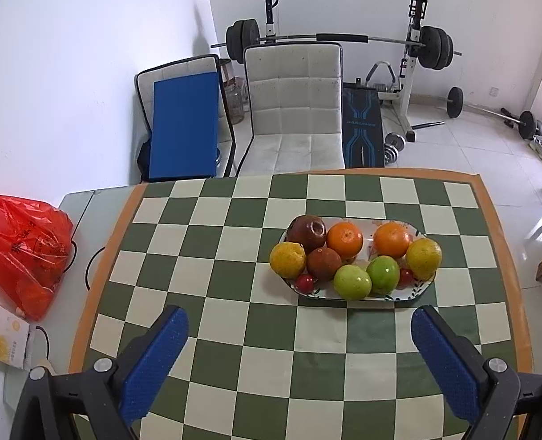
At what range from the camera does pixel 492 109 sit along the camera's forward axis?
6.227 ft

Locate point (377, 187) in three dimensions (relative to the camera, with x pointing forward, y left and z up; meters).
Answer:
(0.563, -0.233, 0.072)

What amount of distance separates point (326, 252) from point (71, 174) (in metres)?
0.889

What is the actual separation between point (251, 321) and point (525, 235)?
70.43 inches

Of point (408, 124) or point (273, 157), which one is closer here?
point (273, 157)

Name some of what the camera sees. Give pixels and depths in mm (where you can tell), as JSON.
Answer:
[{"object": "oval white plate", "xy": [423, 286], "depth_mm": 389}, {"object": "dark red apple", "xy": [306, 231], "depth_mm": 437}, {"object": "white padded chair", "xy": [297, 112], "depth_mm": 1144}, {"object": "red plastic bag", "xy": [21, 250]}, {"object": "green-and-cream checkered tablecloth", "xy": [252, 326], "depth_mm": 424}]

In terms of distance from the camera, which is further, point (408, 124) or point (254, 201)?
point (408, 124)

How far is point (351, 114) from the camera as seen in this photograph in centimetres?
169.9

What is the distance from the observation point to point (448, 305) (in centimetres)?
38.4

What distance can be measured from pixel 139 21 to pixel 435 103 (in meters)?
2.460

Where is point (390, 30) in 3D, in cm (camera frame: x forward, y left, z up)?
(158.9, -88.2, 149.8)

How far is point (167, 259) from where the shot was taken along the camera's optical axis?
52.5cm

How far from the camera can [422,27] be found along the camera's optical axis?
131.1cm

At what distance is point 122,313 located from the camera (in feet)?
1.515

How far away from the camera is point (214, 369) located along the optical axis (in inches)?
15.15

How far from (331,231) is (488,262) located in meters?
0.340

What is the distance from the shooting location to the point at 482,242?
0.442 meters

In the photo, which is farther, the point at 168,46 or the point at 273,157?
the point at 168,46
